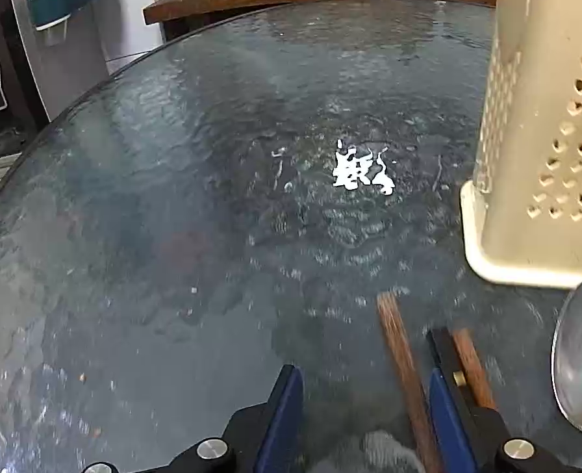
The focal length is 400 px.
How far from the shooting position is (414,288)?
0.487 ft

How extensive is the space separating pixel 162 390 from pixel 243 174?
121mm

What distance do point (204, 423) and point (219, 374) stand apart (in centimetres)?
1.9

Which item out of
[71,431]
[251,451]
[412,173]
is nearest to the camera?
[251,451]

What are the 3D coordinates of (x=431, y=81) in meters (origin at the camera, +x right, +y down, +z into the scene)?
(0.101, -0.120, 0.273)

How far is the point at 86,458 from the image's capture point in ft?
0.39

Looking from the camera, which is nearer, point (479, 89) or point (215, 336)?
point (215, 336)

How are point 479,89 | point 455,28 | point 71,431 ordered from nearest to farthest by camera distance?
point 71,431 < point 479,89 < point 455,28

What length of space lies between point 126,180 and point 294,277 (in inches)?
5.25

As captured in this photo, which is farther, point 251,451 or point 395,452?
point 395,452

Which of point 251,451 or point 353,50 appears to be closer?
point 251,451

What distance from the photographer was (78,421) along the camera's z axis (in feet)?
0.42

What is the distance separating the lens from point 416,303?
0.472 feet

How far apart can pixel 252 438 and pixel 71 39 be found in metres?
0.87

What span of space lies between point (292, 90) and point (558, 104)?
0.22 m

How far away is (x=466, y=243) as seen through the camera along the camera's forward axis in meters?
0.16

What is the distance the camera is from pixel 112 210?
211mm

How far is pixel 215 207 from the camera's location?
19.8 cm

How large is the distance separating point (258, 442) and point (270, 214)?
0.396 ft

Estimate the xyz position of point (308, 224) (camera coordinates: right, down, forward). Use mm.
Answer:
(8, -5, 181)

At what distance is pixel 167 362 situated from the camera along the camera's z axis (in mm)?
142

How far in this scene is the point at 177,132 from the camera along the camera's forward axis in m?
0.26

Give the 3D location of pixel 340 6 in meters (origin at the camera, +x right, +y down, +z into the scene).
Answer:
(0.050, -0.295, 0.448)
